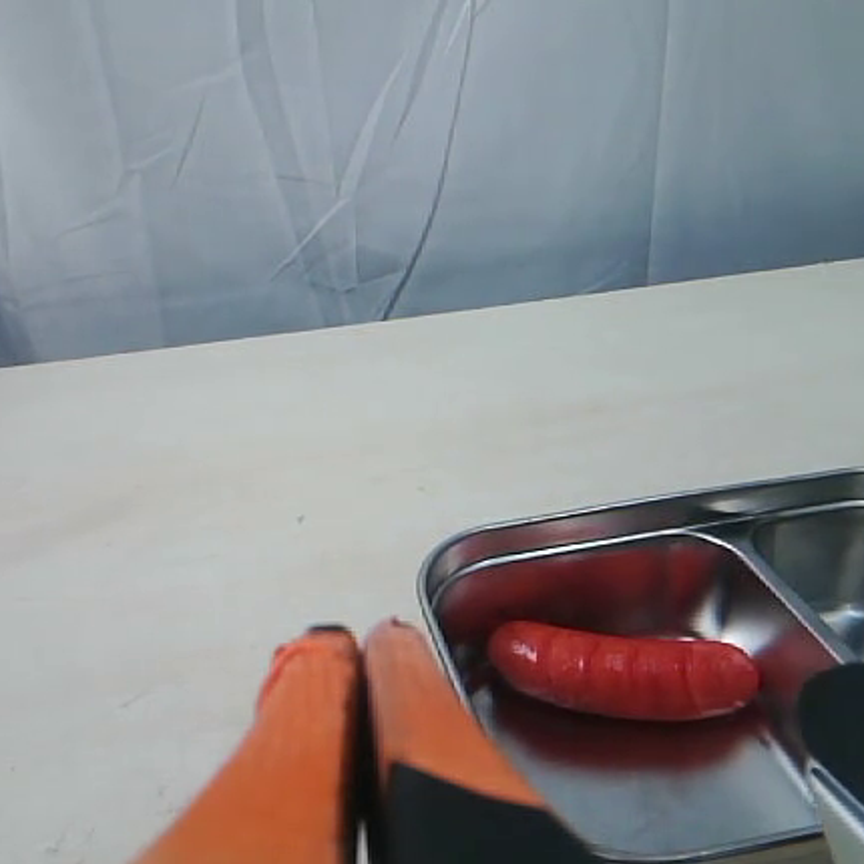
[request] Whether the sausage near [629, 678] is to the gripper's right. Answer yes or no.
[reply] Yes
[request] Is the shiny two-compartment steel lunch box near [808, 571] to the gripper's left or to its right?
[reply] Right
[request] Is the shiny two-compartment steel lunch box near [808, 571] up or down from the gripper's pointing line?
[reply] Down
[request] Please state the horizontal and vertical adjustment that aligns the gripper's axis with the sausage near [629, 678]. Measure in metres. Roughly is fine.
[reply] Right 0.10 metres, then down 0.13 metres
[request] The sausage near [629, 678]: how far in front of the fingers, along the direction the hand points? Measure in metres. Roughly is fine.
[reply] 0.20 metres
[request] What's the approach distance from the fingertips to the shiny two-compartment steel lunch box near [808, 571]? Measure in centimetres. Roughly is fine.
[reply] 25 centimetres
